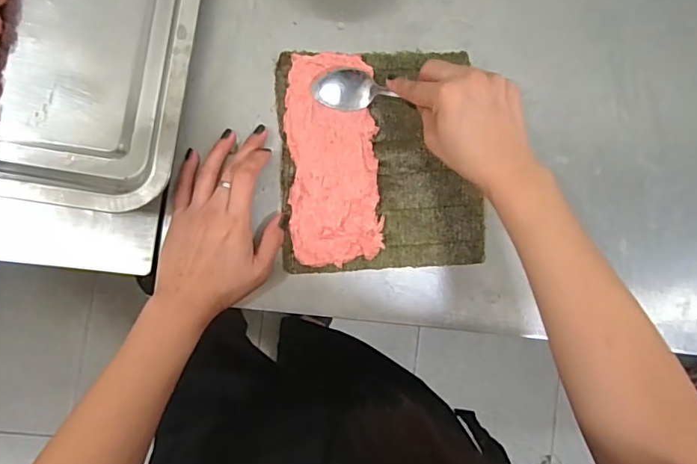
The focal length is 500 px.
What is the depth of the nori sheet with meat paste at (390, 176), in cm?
45.9
